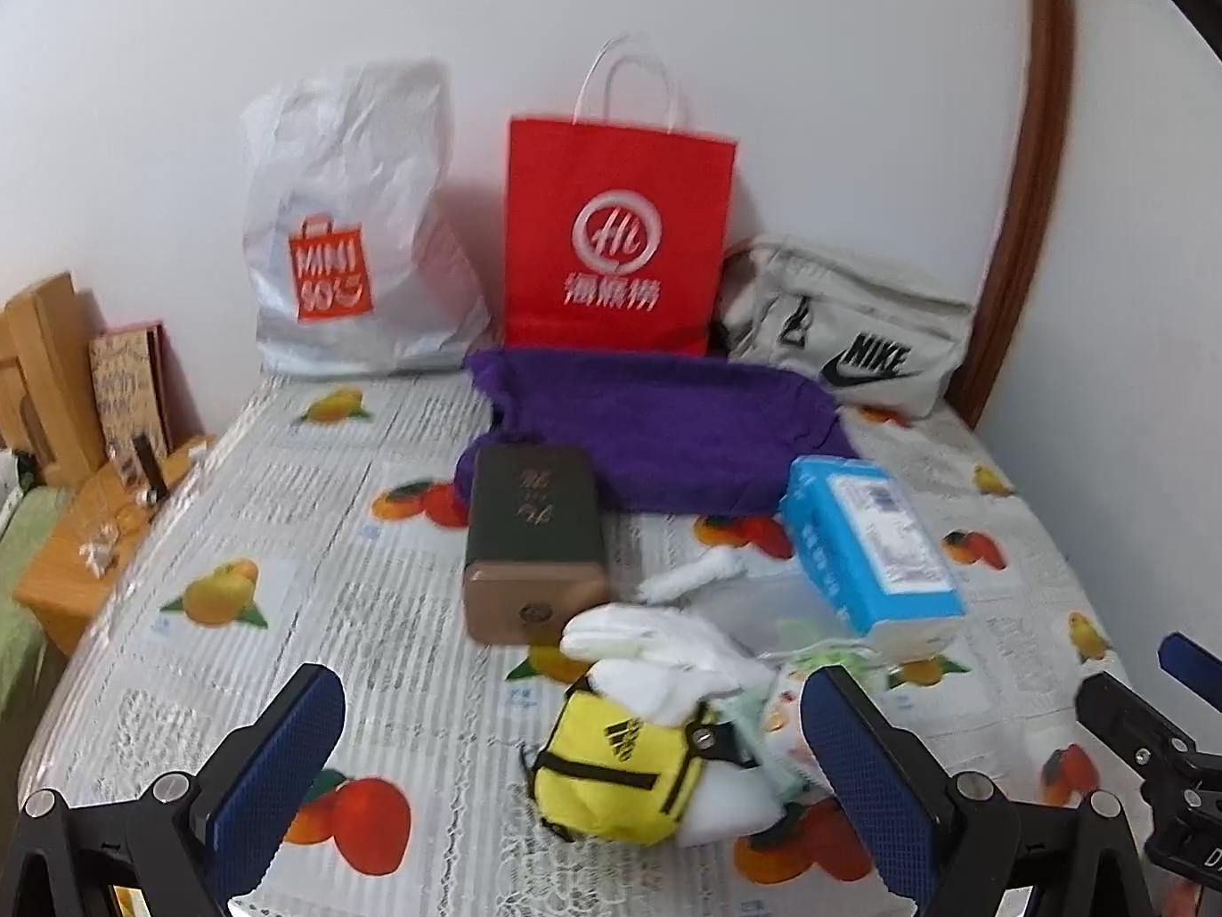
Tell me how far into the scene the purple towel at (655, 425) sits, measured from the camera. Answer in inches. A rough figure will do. The camera is 20 inches from the purple towel at (655, 425).
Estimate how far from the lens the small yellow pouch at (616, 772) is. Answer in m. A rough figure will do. The camera is 0.24 metres from the small yellow pouch at (616, 772).
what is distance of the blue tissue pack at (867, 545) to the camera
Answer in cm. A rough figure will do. Depth: 33 centimetres.
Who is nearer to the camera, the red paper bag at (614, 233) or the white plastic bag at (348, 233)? the white plastic bag
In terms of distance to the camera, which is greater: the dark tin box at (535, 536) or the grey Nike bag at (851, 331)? It would be the grey Nike bag.
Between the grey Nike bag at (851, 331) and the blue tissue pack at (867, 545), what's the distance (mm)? Approximately 336 millimetres.
